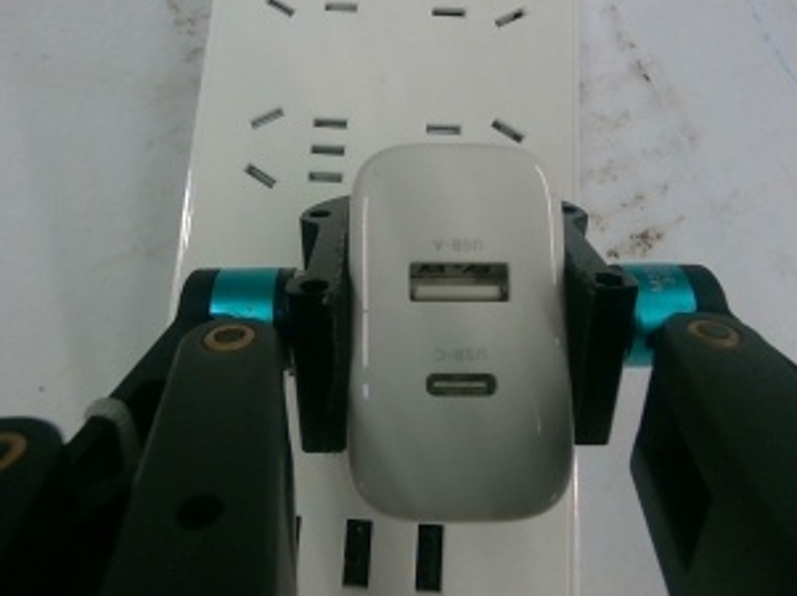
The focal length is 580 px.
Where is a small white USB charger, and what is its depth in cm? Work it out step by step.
Position in the image: (459, 345)
Edge pixels: (460, 144), (460, 520)
Apparent size = 520 - 144 = 376 px
Real size ≈ 6.0 cm
Distance = focal length × real size / apparent size = 580 × 6.0 / 376 = 9.3 cm
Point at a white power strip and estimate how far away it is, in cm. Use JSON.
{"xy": [387, 80], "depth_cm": 13.1}
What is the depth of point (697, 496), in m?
0.066
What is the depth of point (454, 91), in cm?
13.0
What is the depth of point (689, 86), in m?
0.162
